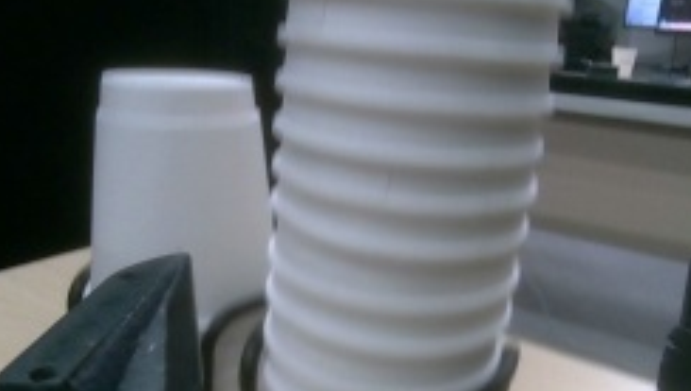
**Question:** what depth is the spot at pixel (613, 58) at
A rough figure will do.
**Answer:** 191 centimeters

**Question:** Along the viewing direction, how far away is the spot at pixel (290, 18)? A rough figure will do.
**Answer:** 18 centimeters

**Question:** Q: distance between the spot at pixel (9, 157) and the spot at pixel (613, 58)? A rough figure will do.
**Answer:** 167 centimeters

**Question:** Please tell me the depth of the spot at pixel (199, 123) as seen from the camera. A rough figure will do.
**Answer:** 24 centimeters

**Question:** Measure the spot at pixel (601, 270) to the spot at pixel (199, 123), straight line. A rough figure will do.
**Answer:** 145 centimeters

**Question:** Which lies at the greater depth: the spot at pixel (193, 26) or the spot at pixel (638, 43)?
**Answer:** the spot at pixel (638, 43)

